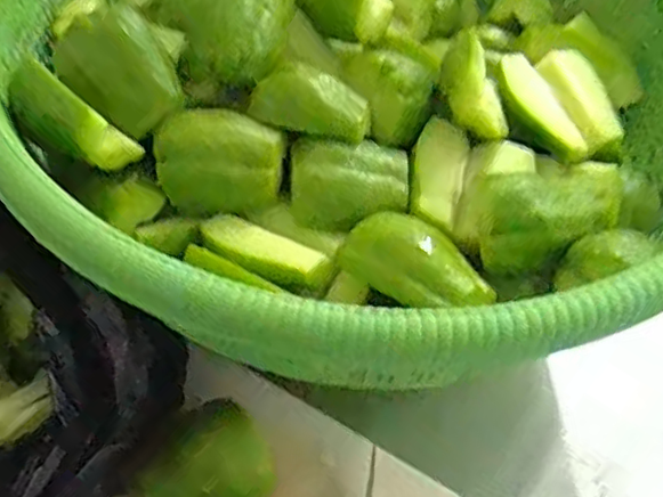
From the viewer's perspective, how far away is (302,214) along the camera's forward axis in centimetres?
39.4

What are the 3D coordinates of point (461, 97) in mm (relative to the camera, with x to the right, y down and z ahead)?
(73, -85, 394)

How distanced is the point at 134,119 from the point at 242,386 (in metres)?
0.198

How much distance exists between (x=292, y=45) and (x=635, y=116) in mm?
277

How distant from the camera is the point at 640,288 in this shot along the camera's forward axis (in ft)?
1.003

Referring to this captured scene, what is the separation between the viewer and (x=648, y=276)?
1.015ft

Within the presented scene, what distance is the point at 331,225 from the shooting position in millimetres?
390

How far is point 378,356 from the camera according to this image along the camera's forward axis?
0.956ft

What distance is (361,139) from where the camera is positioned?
39.7cm

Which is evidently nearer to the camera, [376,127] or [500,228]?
[500,228]

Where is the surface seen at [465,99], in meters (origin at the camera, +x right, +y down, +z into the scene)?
(0.075, -0.084, 0.394)

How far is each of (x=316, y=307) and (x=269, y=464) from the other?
18.0cm

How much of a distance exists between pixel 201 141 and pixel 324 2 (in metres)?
0.132

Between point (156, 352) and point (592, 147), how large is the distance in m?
0.289

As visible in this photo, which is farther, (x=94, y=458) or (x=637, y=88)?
(x=637, y=88)

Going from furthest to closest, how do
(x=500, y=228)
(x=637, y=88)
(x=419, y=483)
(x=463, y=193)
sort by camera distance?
(x=637, y=88)
(x=419, y=483)
(x=463, y=193)
(x=500, y=228)

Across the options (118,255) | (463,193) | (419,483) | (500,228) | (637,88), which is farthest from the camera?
(637,88)

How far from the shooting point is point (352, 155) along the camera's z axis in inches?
15.52

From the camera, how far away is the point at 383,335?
28.6 centimetres

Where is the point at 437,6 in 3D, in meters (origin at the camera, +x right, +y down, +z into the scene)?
(0.082, -0.186, 0.540)

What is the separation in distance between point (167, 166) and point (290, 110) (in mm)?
74

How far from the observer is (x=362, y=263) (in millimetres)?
364

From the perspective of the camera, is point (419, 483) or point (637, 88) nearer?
point (419, 483)
